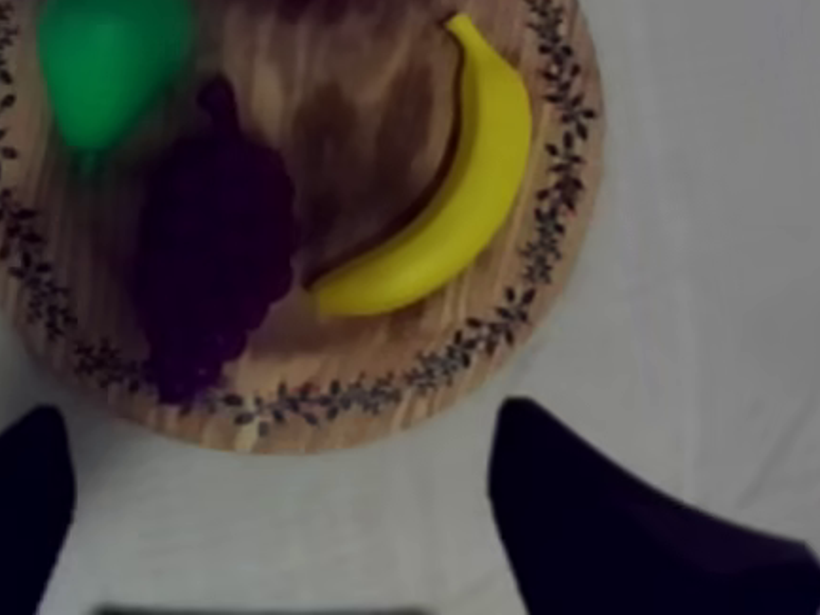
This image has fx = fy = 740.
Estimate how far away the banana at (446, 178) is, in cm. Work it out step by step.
Physical span ≈ 12.4 cm
Edge pixels: (377, 313), (506, 63)
Span in the image = √((506 − 377)² + (313 − 63)²) = 281 px
Depth = focal length × physical span ÷ span in the image = 740 × 12.4 ÷ 281 = 32.7 cm
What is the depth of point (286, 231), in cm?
28.1
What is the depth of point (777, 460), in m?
0.399
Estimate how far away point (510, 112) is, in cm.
30.5
